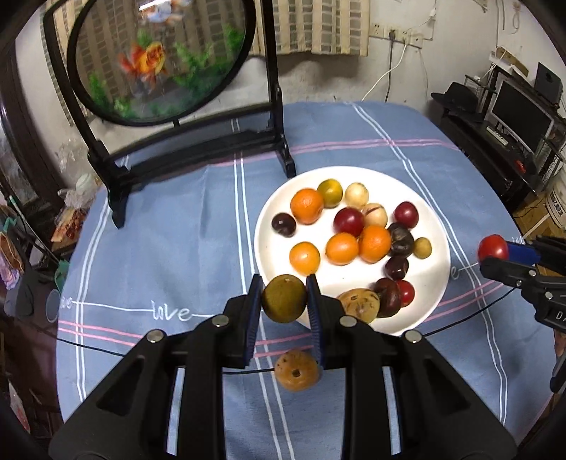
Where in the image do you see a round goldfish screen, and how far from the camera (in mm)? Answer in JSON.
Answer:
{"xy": [159, 60], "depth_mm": 209}

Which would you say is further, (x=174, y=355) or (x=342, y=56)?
(x=342, y=56)

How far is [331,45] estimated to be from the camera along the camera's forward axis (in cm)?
59.5

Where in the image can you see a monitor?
[520, 113]

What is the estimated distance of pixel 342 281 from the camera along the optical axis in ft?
0.805

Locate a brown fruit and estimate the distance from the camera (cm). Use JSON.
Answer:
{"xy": [297, 369], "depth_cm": 17.7}

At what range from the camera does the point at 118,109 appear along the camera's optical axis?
0.777 ft

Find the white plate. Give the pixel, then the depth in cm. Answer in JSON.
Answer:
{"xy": [272, 244], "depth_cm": 27.0}

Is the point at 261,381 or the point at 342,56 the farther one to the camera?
the point at 342,56

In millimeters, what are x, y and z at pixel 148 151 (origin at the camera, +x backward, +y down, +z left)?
(-447, -182, 336)

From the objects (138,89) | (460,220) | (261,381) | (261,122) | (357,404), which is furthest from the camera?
(261,122)

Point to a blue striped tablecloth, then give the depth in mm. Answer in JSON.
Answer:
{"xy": [159, 247], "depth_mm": 292}

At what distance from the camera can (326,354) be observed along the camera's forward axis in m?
0.067

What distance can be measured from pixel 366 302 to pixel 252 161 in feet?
1.050

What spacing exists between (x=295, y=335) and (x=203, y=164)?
0.347 meters

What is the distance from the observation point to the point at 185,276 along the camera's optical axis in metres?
0.263

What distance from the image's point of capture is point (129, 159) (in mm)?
443

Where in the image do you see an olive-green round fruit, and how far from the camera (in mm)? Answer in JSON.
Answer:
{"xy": [284, 299], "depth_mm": 106}

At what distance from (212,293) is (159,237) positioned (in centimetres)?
13.6

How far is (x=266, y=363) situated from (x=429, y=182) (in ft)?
1.258

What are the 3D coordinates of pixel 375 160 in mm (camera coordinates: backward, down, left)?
(-362, -117, -171)

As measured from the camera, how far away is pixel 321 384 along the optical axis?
0.184 metres

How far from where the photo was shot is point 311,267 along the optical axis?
9.31 inches
